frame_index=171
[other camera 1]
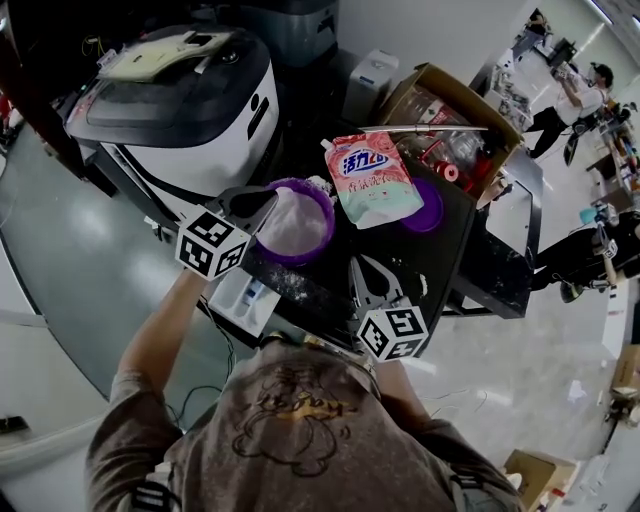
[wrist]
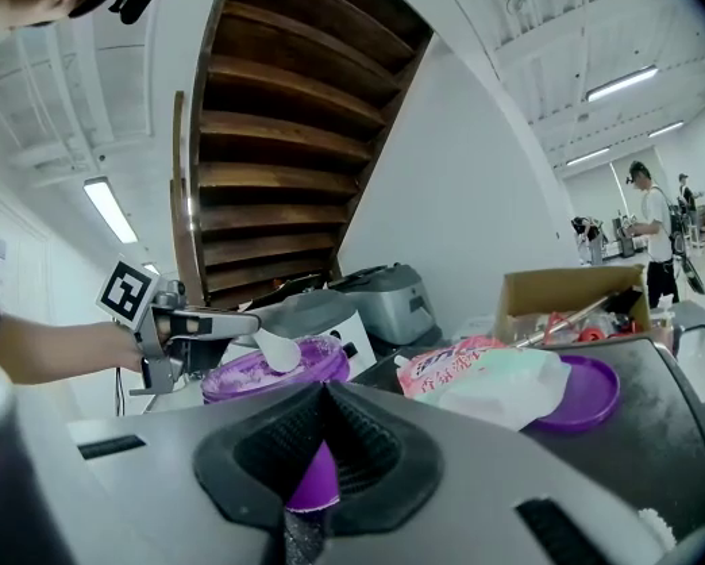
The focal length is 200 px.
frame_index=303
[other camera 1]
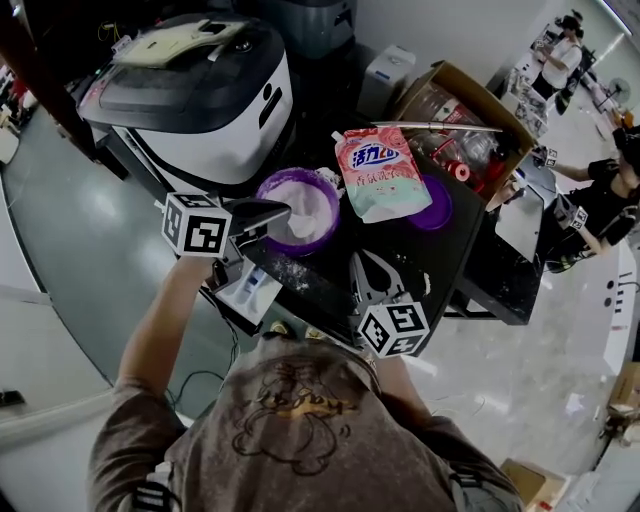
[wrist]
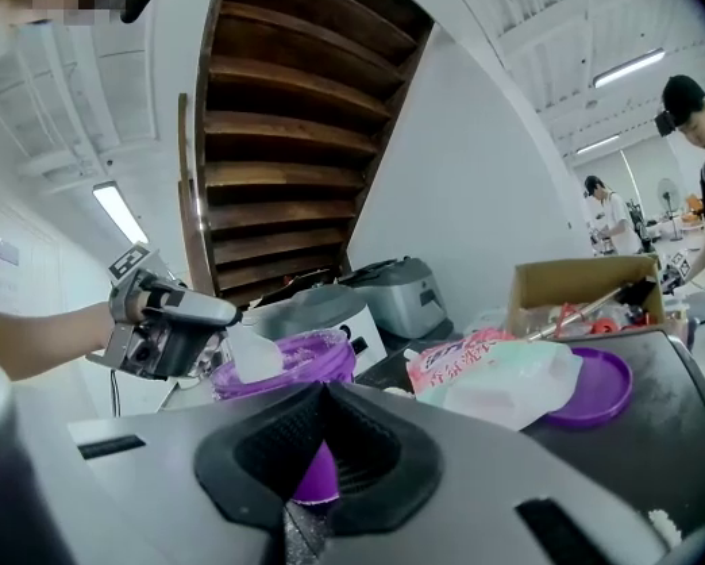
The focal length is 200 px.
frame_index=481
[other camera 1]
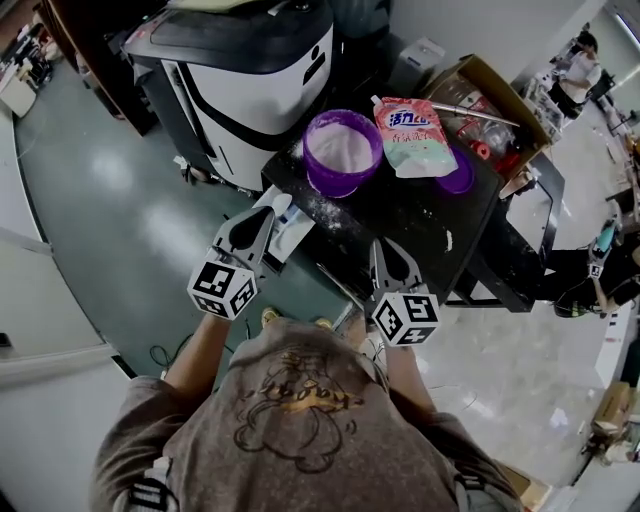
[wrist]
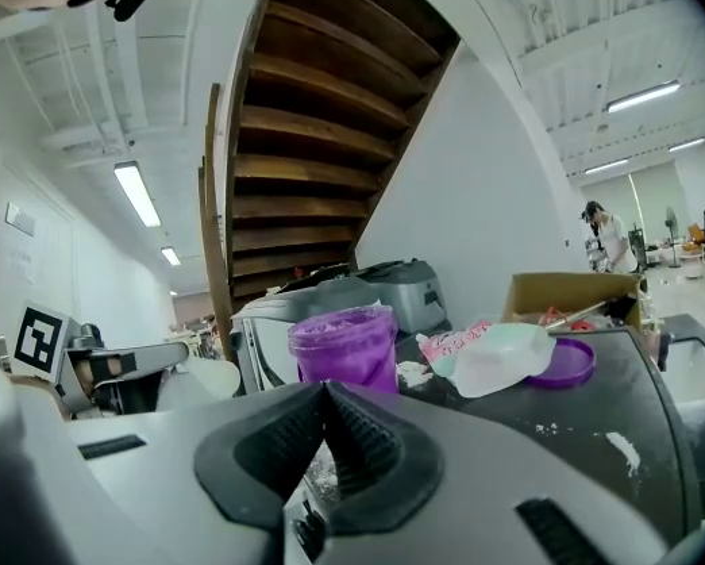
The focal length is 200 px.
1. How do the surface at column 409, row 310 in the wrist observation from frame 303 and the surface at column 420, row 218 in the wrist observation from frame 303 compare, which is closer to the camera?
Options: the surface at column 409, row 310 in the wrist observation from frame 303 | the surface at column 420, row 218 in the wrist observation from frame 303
the surface at column 409, row 310 in the wrist observation from frame 303
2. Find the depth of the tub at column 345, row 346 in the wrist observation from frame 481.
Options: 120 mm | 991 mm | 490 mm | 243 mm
243 mm
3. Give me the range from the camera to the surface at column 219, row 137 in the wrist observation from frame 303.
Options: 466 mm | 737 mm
737 mm
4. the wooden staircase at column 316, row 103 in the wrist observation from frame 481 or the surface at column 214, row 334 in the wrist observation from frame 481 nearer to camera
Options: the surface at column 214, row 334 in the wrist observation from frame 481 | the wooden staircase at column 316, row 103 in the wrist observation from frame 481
the wooden staircase at column 316, row 103 in the wrist observation from frame 481
